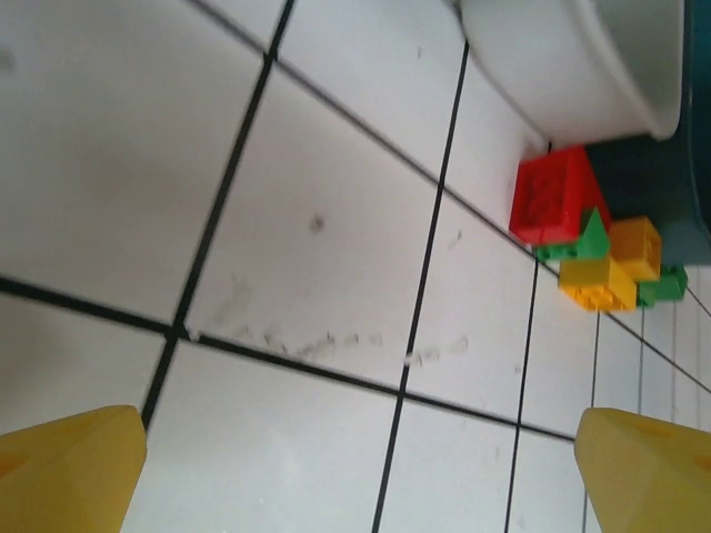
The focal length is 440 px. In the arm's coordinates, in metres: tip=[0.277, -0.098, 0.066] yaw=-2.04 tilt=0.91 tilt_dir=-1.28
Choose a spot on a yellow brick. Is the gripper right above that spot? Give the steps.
Yellow brick: at (636, 241)
Going straight down, the gripper lands at: (230, 394)
Gap right in the picture ≈ 0.259 m
Gap up in the picture ≈ 0.074 m
Picture right, in the arm's axes = (cos(yaw), sin(yaw)) = (cos(-2.04), sin(-2.04)) = (-0.452, -0.892)
Picture up, in the arm's axes = (-sin(yaw), cos(yaw)) = (0.892, -0.452)
Move = gap right * picture right + gap up * picture up = 0.259 * (-0.452, -0.892) + 0.074 * (0.892, -0.452) = (-0.051, -0.264) m
New position = tip + move = (0.277, -0.098) + (-0.051, -0.264) = (0.226, -0.362) m
Distance to move = sqrt((-0.051)^2 + (-0.264)^2) = 0.269 m
Lined up (within 0.02 m)? 0.269 >= 0.02, so no
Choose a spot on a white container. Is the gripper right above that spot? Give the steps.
White container: at (591, 67)
Going straight down, the gripper lands at: (230, 394)
Gap right in the picture ≈ 0.152 m
Gap up in the picture ≈ 0.144 m
Picture right, in the arm's axes = (cos(yaw), sin(yaw)) = (cos(-2.04), sin(-2.04)) = (-0.452, -0.892)
Picture up, in the arm's axes = (-sin(yaw), cos(yaw)) = (0.892, -0.452)
Move = gap right * picture right + gap up * picture up = 0.152 * (-0.452, -0.892) + 0.144 * (0.892, -0.452) = (0.060, -0.201) m
New position = tip + move = (0.277, -0.098) + (0.060, -0.201) = (0.337, -0.299) m
Distance to move = sqrt(0.060^2 + (-0.201)^2) = 0.210 m
Lined up (within 0.02 m)? 0.210 >= 0.02, so no
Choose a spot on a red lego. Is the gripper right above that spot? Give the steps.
Red lego: at (557, 183)
Going straight down, the gripper lands at: (230, 394)
Gap right in the picture ≈ 0.176 m
Gap up in the picture ≈ 0.098 m
Picture right, in the arm's axes = (cos(yaw), sin(yaw)) = (cos(-2.04), sin(-2.04)) = (-0.452, -0.892)
Picture up, in the arm's axes = (-sin(yaw), cos(yaw)) = (0.892, -0.452)
Move = gap right * picture right + gap up * picture up = 0.176 * (-0.452, -0.892) + 0.098 * (0.892, -0.452) = (0.008, -0.201) m
New position = tip + move = (0.277, -0.098) + (0.008, -0.201) = (0.285, -0.299) m
Distance to move = sqrt(0.008^2 + (-0.201)^2) = 0.201 m
Lined up (within 0.02 m)? 0.201 >= 0.02, so no
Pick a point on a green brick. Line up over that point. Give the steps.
Green brick: at (591, 244)
Going straight down, the gripper lands at: (230, 394)
Gap right in the picture ≈ 0.204 m
Gap up in the picture ≈ 0.066 m
Picture right, in the arm's axes = (cos(yaw), sin(yaw)) = (cos(-2.04), sin(-2.04)) = (-0.452, -0.892)
Picture up, in the arm's axes = (-sin(yaw), cos(yaw)) = (0.892, -0.452)
Move = gap right * picture right + gap up * picture up = 0.204 * (-0.452, -0.892) + 0.066 * (0.892, -0.452) = (-0.033, -0.212) m
New position = tip + move = (0.277, -0.098) + (-0.033, -0.212) = (0.244, -0.310) m
Distance to move = sqrt((-0.033)^2 + (-0.212)^2) = 0.215 m
Lined up to begin with (within 0.02 m)? 0.215 >= 0.02, so no
